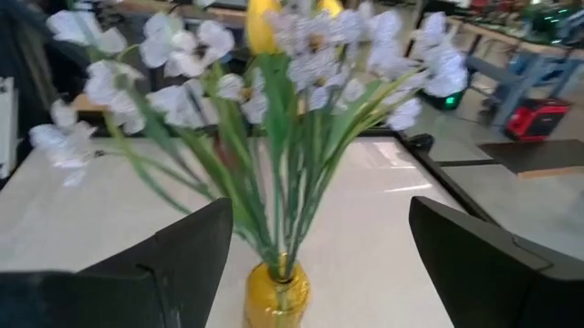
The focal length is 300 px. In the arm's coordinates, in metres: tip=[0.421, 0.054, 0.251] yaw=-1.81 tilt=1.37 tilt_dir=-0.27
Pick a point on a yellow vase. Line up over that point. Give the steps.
Yellow vase: pixel (276, 298)
Where the gripper would land: below the picture
Offset right in the picture: about -0.003 m
Offset up in the picture: about 0.072 m
Picture right, in the arm's axes = (cos(yaw), sin(yaw)) = (cos(-1.81), sin(-1.81)) = (-0.237, -0.972)
Picture up, in the arm's axes = (-sin(yaw), cos(yaw)) = (0.972, -0.237)
Move = offset right * picture right + offset up * picture up = -0.003 * (-0.237, -0.972) + 0.072 * (0.972, -0.237) = (0.071, -0.014) m
New position = tip + move = (0.421, 0.054) + (0.071, -0.014) = (0.492, 0.040) m
Distance to move = sqrt(0.071^2 + (-0.014)^2) = 0.072 m
Lined up before moving (within 0.02 m)? 0.072 >= 0.02, so no
